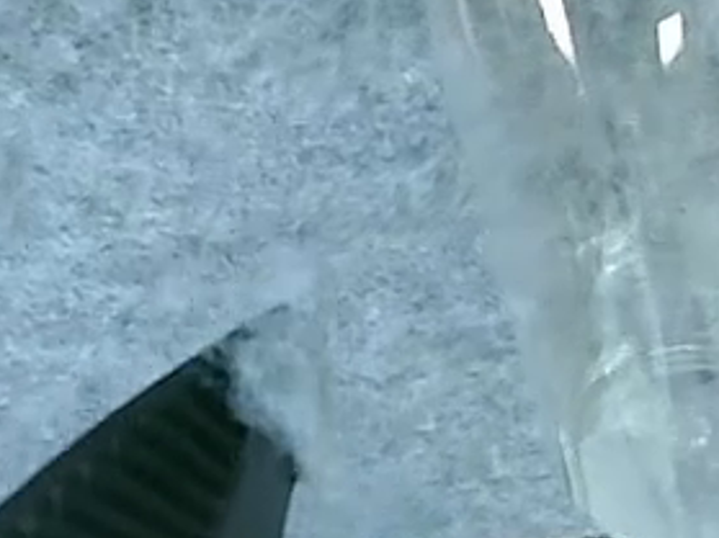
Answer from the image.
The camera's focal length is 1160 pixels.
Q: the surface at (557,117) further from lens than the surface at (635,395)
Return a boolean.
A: false
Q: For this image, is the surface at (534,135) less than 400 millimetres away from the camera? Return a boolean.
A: true
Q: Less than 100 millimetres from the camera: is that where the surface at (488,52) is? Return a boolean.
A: false
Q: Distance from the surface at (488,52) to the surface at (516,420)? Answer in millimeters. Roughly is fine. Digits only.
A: 71
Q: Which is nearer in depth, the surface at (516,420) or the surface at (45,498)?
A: surface at (45,498)
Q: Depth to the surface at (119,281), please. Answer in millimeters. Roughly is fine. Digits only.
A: 187
